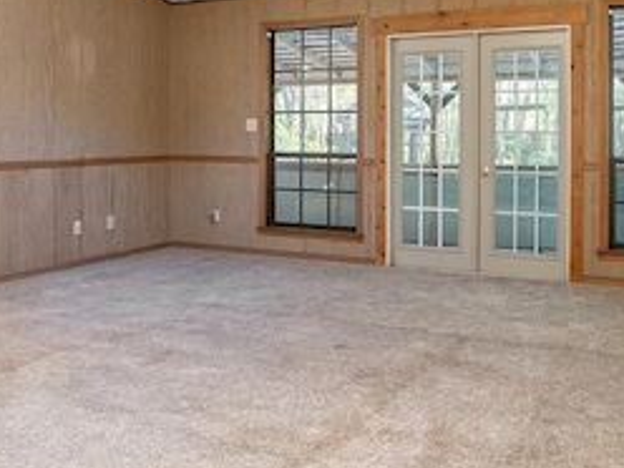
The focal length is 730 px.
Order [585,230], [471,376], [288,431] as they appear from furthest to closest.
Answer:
[585,230]
[471,376]
[288,431]

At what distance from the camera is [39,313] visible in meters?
4.88

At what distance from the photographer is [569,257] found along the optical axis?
595 centimetres

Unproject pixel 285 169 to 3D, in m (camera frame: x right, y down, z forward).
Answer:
(-0.27, -0.68, 7.26)

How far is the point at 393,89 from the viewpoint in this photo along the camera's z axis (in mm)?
6481

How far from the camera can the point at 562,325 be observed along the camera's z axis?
465cm

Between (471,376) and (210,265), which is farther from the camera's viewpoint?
(210,265)

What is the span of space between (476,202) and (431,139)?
0.68 m

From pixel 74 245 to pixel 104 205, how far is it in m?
0.51

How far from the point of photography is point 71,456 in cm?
278

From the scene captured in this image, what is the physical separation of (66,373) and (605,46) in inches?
181

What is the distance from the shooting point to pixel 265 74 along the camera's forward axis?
703 centimetres

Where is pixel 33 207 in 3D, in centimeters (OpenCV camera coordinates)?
(-232, -25, 606)

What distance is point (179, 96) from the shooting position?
7.52 metres

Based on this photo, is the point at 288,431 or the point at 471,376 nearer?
the point at 288,431

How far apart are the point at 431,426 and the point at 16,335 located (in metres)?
2.56

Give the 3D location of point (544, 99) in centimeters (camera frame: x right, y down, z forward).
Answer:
(192, -113, 591)

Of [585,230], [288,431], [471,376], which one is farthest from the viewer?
[585,230]

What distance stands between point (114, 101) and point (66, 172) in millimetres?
904

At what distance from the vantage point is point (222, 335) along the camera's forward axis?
440 cm

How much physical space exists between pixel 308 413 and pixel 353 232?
377 centimetres

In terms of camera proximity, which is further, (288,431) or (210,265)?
(210,265)

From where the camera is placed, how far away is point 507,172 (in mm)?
6134
